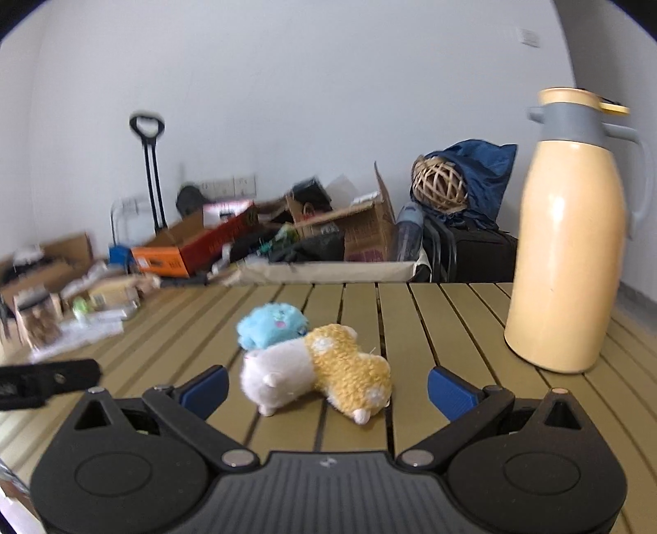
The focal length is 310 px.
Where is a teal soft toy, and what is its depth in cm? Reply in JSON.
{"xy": [272, 323], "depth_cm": 36.4}
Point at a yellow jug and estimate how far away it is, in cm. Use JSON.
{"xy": [573, 219], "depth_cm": 22.4}
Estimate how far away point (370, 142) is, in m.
1.00
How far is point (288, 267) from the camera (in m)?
0.64
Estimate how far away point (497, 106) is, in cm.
86.9
